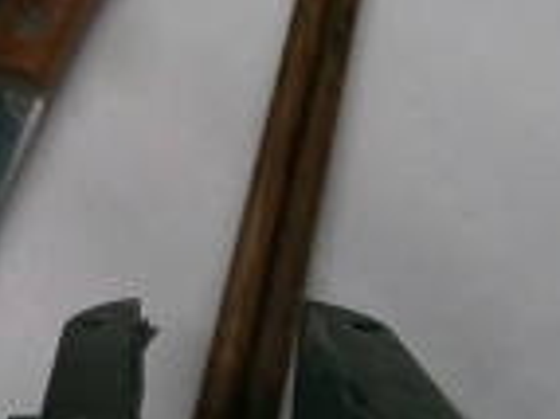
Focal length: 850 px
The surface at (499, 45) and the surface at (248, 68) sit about 0.04 metres from each other.
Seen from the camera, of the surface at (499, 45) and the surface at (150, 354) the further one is the surface at (499, 45).
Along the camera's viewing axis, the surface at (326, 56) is 0.15 metres out.
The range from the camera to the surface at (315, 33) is 0.15 metres.
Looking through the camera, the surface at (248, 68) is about 0.15 metres away.
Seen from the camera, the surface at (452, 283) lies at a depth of 0.13 metres.
